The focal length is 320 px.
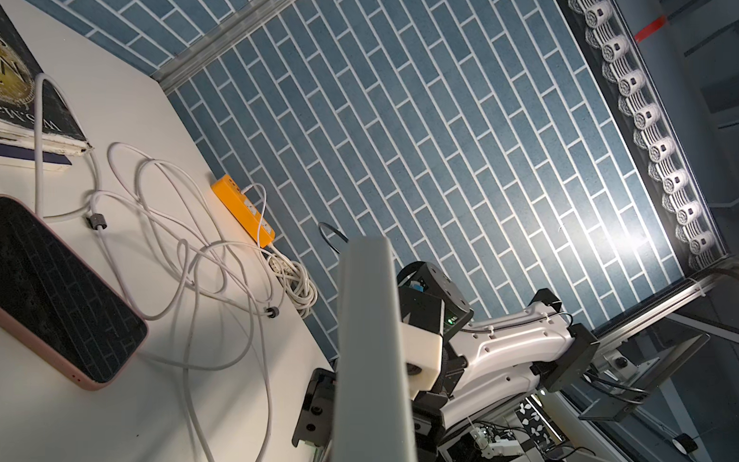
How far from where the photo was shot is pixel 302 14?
682mm

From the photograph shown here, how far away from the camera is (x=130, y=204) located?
14.90 inches

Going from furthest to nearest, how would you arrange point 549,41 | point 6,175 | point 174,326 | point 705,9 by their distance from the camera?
point 705,9, point 549,41, point 174,326, point 6,175

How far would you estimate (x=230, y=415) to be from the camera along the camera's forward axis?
1.141 ft

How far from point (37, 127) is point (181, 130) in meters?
0.382

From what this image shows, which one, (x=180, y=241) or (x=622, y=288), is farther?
(x=622, y=288)

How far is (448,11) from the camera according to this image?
67.7cm

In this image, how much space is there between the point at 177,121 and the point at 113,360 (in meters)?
0.517

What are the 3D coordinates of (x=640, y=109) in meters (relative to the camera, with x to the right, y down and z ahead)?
(0.576, -0.239, 0.685)

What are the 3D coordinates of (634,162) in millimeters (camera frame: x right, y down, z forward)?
(576, -138, 698)

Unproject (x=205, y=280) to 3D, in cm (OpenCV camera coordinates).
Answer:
(-22.4, 6.4, 43.4)

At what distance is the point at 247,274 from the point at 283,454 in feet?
0.891

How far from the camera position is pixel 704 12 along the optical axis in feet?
5.543

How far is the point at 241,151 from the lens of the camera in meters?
0.714

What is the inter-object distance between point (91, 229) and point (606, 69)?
907 mm

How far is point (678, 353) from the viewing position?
1.893 ft

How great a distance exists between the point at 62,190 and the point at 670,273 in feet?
3.539

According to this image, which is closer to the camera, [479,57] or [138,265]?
[138,265]

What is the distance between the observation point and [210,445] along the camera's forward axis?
0.996ft

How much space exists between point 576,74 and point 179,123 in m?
0.820

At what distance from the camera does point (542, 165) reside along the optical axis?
0.705 metres

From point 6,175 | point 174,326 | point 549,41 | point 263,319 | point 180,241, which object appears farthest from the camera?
point 549,41

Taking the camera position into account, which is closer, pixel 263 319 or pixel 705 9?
pixel 263 319
